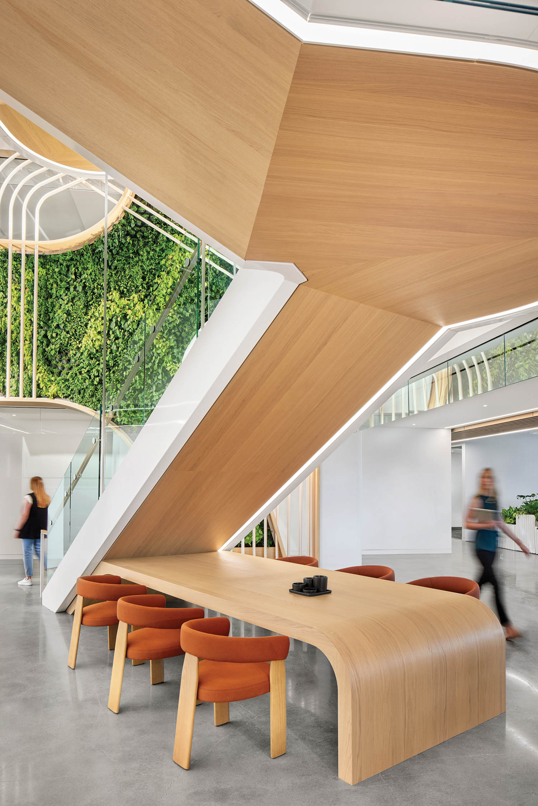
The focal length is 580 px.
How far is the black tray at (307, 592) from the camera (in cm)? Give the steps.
Edges: (289, 592), (331, 593)
Actual size ≈ 33.0 cm
Size in the image = sqrt((331 - 289)^2 + (593 - 592)^2) = 42 px
Distance = focal length * actual size / size in the image = 580 * 33.0 / 42 = 455.7 cm
